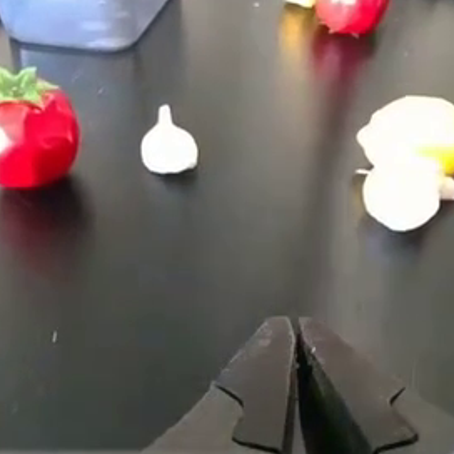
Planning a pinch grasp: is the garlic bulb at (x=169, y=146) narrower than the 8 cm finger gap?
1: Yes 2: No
1
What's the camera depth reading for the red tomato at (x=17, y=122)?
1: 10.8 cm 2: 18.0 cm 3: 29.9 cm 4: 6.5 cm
3
